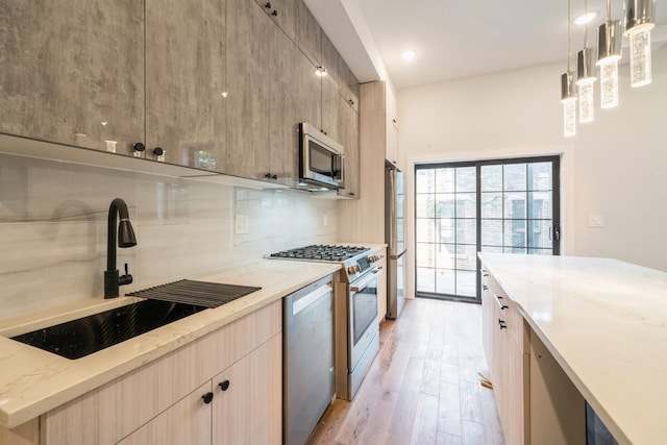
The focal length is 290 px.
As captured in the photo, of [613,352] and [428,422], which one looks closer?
[613,352]

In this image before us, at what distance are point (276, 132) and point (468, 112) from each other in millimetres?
3150

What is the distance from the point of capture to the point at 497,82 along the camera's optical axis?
371 cm

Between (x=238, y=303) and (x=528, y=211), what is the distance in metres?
3.99

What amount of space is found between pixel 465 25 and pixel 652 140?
2513 millimetres

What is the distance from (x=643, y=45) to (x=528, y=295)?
3.99 feet

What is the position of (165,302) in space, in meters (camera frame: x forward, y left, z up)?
(1.13, 0.66, -0.31)

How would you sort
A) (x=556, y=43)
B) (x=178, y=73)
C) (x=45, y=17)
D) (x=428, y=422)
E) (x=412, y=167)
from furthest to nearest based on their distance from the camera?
1. (x=412, y=167)
2. (x=556, y=43)
3. (x=428, y=422)
4. (x=178, y=73)
5. (x=45, y=17)

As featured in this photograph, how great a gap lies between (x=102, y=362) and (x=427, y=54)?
12.4 ft

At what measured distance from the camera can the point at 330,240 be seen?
127 inches

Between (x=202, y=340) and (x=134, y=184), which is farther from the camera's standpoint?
(x=134, y=184)

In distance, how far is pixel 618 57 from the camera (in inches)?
56.1

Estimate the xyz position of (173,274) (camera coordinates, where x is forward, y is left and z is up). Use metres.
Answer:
(1.42, 0.78, -0.26)

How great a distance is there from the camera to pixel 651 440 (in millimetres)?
448

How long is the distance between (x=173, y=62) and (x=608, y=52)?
1.99m

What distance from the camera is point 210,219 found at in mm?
1643

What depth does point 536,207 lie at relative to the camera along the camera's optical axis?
12.3 ft

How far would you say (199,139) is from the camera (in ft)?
3.88

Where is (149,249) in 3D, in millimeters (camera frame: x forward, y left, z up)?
(1313, 833, -123)

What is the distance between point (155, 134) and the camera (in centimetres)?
101

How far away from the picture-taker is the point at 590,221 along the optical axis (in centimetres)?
340

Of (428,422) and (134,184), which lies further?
(428,422)

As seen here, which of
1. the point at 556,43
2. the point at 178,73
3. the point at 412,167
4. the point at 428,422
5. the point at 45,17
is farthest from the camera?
the point at 412,167
